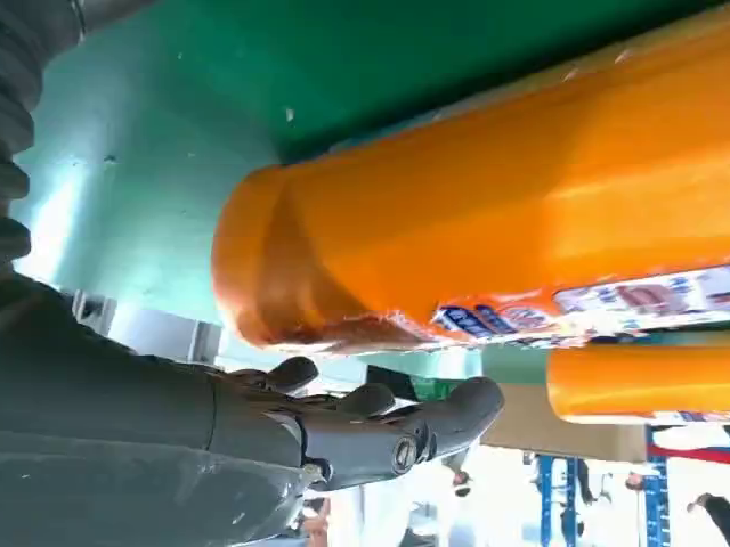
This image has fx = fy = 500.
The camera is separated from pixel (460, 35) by 12.5 centimetres.
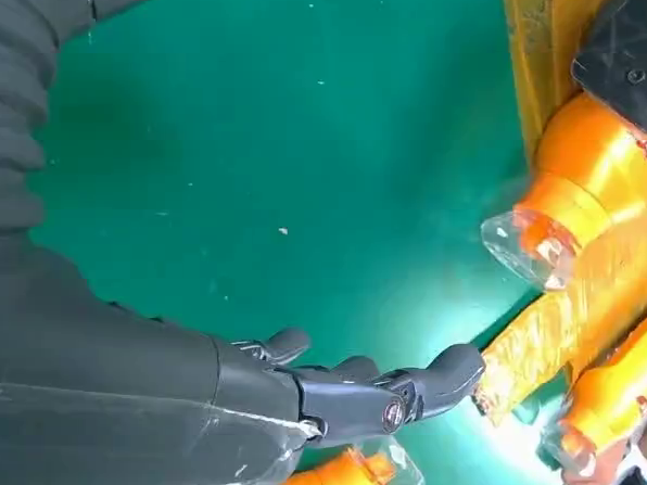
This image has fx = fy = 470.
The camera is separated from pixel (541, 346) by 41.6 centimetres.
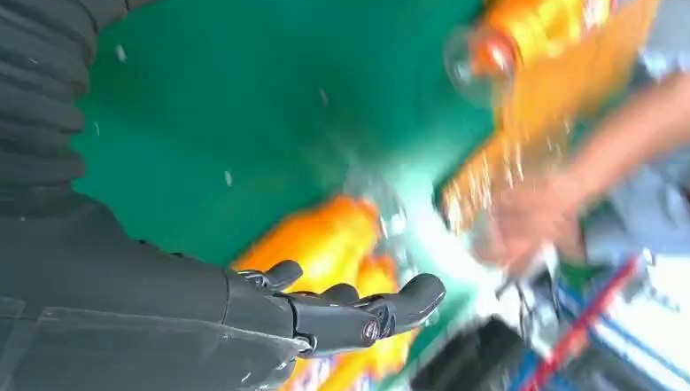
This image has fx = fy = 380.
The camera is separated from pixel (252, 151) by 25.7 centimetres.
